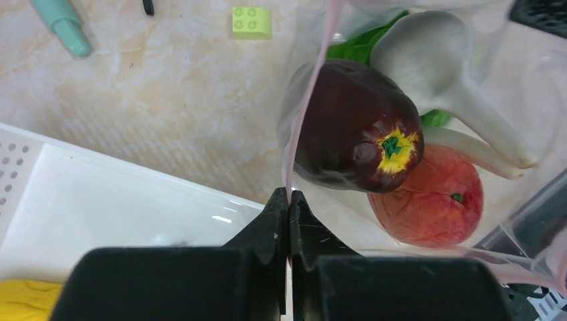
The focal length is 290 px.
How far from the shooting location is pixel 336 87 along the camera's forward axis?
0.140 m

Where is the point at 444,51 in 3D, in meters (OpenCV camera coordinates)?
(0.088, -0.061, 0.162)

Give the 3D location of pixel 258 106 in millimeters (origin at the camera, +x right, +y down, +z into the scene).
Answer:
(-37, -67, 360)

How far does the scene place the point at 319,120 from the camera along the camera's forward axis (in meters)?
0.140

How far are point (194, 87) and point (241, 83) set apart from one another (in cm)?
5.7

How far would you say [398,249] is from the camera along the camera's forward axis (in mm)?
363

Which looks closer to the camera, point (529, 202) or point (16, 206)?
point (16, 206)

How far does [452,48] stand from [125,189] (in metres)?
0.347

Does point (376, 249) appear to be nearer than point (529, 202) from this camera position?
Yes

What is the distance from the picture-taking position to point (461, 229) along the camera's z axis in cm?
15.6

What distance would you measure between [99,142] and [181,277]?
374mm

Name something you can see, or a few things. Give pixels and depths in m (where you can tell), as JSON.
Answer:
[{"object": "dark maroon root", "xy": [354, 127], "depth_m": 0.129}, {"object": "green block", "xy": [252, 21], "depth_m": 0.347}, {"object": "red apple", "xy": [428, 200], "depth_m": 0.158}, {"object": "pinkish zipper", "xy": [304, 107]}]

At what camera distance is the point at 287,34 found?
0.371 meters

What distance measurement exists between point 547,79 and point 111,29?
0.571 m

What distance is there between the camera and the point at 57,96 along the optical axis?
0.337 metres

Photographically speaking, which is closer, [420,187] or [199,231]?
[420,187]

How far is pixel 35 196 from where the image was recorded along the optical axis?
12.79 inches

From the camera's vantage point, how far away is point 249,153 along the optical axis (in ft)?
1.163
